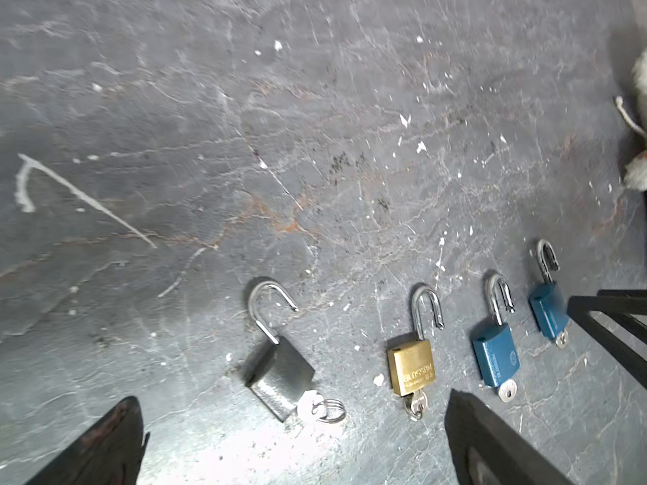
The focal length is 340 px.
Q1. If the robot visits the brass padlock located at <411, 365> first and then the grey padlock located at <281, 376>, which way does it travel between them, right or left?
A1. left

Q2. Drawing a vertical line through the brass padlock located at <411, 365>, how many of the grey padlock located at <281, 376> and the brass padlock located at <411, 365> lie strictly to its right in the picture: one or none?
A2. none

